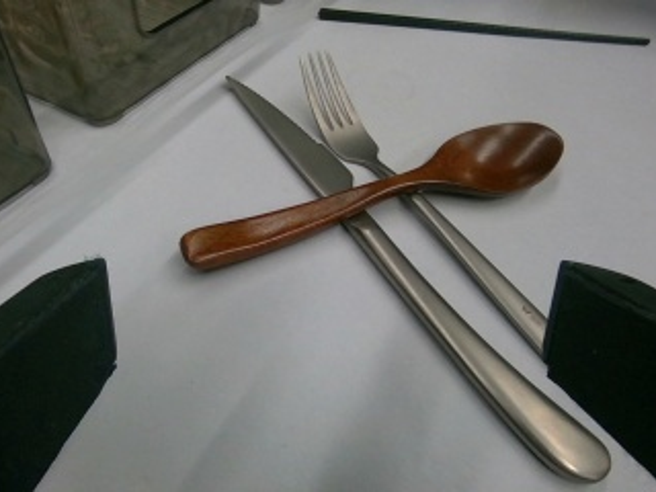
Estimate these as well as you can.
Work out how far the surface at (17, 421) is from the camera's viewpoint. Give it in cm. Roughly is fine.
5 centimeters
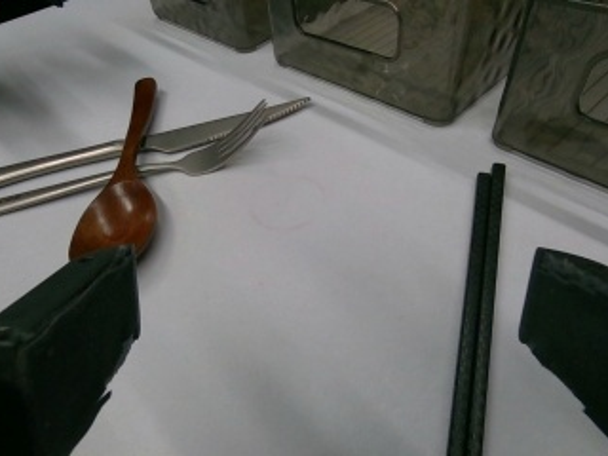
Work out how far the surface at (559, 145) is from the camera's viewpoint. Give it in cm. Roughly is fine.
20 centimeters
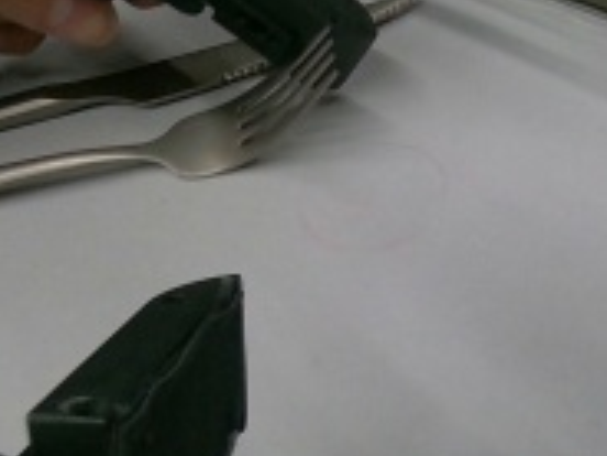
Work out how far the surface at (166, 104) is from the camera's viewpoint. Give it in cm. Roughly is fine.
24 centimeters
